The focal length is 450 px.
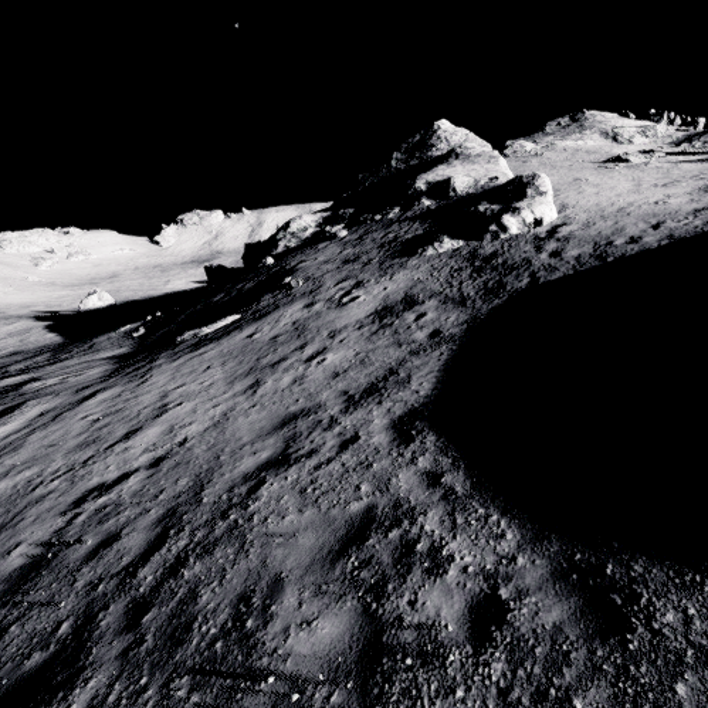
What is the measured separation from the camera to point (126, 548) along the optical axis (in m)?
6.81

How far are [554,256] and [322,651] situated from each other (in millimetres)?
16525

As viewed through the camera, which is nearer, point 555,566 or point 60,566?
point 555,566

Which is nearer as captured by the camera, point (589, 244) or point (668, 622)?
point (668, 622)

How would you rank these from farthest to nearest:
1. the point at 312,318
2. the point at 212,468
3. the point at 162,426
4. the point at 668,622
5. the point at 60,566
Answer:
the point at 312,318
the point at 162,426
the point at 212,468
the point at 60,566
the point at 668,622

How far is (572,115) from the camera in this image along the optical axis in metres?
58.6

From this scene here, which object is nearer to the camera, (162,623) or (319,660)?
(319,660)

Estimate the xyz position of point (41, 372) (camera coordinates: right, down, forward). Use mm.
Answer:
(-14551, 852, 21240)

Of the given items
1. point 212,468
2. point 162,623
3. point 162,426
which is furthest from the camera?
point 162,426

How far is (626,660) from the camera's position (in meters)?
3.63

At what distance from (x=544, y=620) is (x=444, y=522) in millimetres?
1667

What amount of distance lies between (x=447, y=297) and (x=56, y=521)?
41.5ft

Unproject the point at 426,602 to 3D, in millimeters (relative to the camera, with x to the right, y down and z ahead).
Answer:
(744, 2547, 4646)

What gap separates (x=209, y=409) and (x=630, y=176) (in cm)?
3221

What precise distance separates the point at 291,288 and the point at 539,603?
795 inches

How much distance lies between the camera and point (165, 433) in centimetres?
1039

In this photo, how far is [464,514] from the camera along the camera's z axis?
18.7 ft

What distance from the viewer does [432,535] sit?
551 cm

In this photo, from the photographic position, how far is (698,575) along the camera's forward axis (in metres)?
4.11

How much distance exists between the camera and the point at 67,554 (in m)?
7.11

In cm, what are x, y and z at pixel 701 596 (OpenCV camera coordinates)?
(302, 211, 392)

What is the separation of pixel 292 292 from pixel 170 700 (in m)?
18.9

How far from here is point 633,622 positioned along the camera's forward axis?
390 cm
